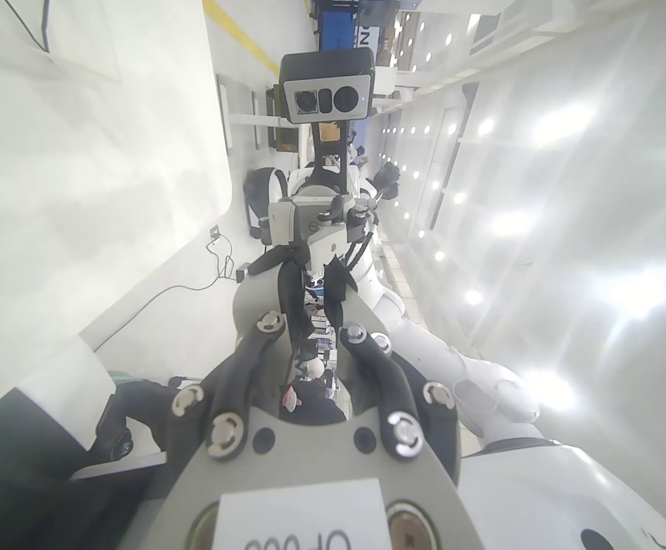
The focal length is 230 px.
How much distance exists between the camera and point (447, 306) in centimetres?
544.4

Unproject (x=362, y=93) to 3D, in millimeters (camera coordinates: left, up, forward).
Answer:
(-20, 129, 167)

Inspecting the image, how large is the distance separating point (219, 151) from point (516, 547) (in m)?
0.676

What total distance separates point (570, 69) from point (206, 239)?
17.391ft

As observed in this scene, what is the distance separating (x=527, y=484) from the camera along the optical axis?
0.305m

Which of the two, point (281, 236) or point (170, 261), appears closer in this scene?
point (281, 236)

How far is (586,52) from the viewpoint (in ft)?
10.854

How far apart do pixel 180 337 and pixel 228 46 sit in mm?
2045

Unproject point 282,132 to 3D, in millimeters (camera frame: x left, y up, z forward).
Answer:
(575, 1616, 2615)

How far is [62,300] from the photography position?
190mm

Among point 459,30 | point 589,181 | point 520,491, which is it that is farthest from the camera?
point 459,30

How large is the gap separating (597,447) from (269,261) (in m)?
4.845

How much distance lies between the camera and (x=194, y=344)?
1.508 meters

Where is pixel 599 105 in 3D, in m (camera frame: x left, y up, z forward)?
(-3.390, 2.159, 3.164)

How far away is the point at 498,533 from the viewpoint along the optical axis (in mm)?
266

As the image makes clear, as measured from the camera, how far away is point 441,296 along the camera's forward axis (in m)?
5.620

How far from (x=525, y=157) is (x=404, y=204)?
10.271 ft

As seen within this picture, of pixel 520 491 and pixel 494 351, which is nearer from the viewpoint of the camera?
pixel 520 491

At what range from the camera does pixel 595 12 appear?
311.4cm

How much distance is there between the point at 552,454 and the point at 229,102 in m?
2.345

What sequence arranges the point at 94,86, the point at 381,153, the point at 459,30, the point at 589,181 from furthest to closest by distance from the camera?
the point at 381,153
the point at 459,30
the point at 589,181
the point at 94,86

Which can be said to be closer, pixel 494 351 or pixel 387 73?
pixel 494 351

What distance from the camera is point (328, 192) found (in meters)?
0.224
